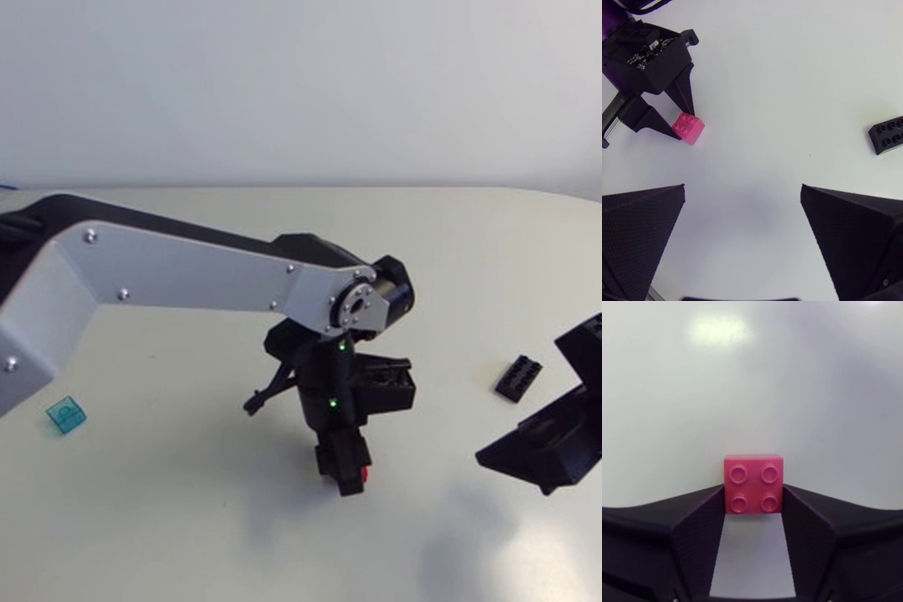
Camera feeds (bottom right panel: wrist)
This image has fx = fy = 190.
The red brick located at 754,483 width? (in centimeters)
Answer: 3.1
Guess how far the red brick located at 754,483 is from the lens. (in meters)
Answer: 0.098
